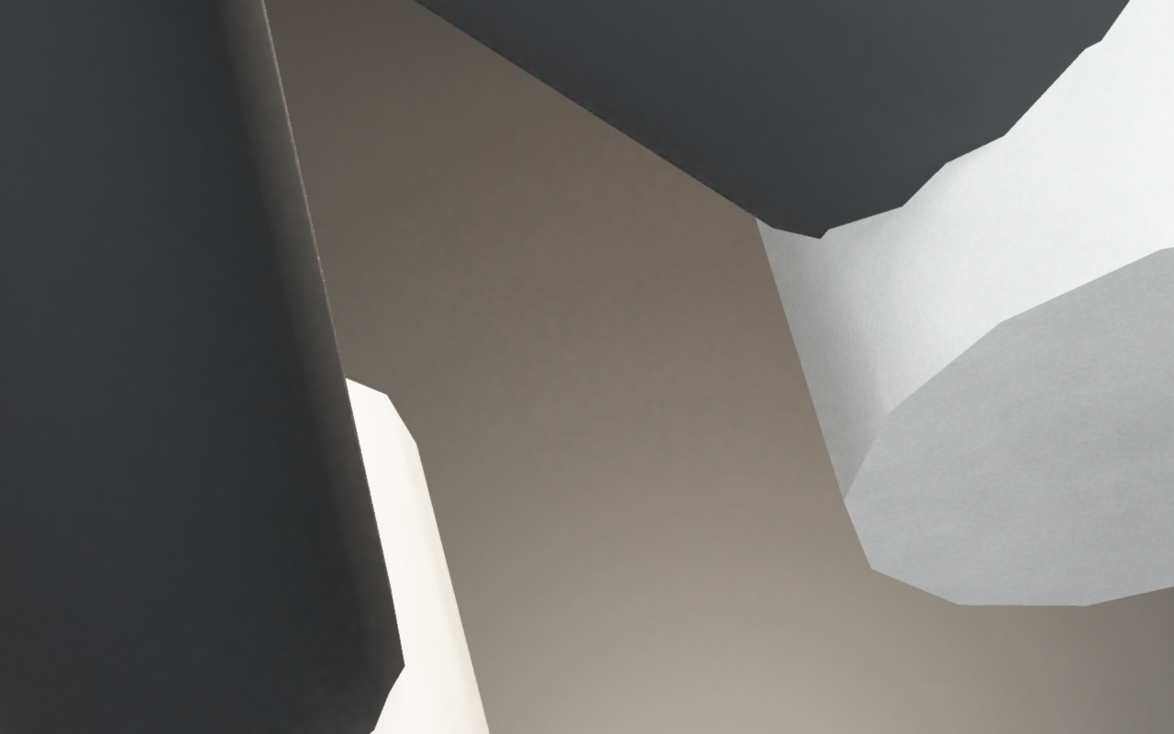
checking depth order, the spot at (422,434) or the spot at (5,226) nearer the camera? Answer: The spot at (5,226).
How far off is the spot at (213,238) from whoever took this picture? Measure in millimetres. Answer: Roughly 637 millimeters.
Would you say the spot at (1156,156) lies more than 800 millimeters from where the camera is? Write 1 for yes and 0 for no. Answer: 0
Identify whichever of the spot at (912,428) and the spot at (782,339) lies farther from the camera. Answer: The spot at (782,339).
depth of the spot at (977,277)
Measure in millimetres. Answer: Roughly 572 millimeters.
